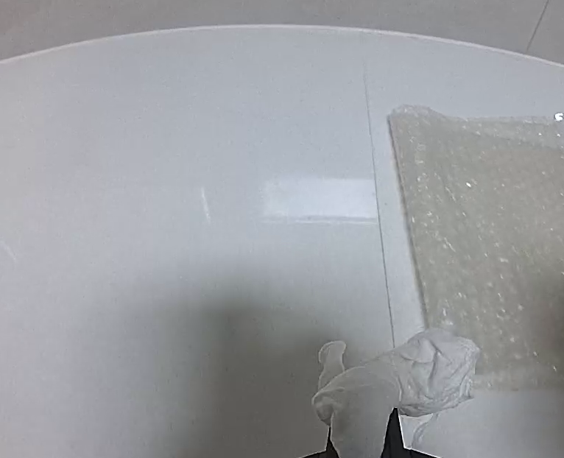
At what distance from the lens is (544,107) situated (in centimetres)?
38.5

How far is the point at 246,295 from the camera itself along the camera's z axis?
10.21 inches

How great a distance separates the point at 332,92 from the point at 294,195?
0.124 meters

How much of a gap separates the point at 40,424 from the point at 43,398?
0.049 ft

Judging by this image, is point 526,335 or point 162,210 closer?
point 526,335

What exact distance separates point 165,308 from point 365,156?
177 millimetres

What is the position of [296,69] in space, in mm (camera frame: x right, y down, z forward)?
(9, -146, 398)

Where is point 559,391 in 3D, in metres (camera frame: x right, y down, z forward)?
(0.162, 0.091, 0.217)

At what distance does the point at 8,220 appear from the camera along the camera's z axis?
30.2cm

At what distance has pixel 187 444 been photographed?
0.208 meters

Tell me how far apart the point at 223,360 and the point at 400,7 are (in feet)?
1.266

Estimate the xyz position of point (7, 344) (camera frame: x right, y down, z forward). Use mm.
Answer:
(-177, 62, 243)

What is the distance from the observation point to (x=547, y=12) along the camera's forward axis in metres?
0.397

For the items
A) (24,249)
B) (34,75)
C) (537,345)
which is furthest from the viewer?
(34,75)

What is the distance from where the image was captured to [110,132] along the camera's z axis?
0.352 meters

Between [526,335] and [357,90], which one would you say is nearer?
[526,335]

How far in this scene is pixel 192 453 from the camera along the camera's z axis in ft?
0.674

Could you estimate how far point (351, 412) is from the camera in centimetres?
9.6

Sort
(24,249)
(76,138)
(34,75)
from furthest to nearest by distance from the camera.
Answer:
(34,75) → (76,138) → (24,249)

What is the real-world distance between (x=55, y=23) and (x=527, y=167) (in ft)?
1.635

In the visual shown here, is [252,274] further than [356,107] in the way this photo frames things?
No

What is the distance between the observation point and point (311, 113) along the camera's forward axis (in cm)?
35.8

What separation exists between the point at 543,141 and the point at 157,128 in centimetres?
32.5
